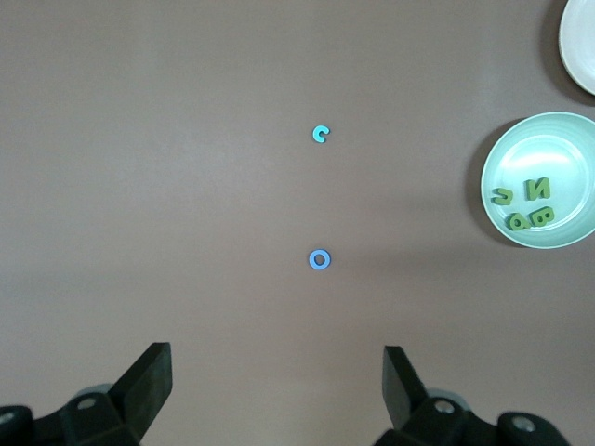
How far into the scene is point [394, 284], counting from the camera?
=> 58.0 cm
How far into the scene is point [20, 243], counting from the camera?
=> 60.8 cm
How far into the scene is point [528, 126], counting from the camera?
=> 51.9 cm
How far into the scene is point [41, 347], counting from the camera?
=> 63.3 cm
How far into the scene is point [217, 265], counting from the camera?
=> 59.3 cm
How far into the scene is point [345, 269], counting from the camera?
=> 58.2 cm
